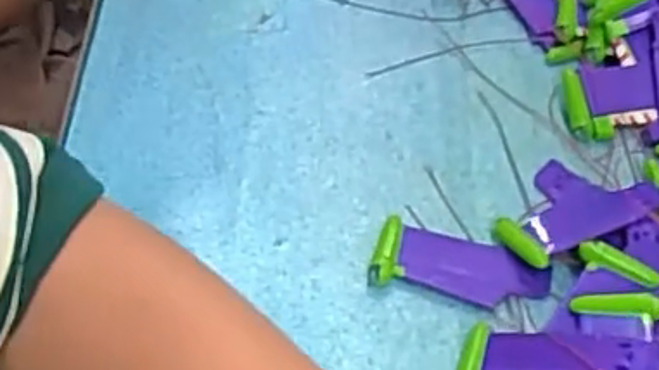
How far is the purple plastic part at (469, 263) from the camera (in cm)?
49.4
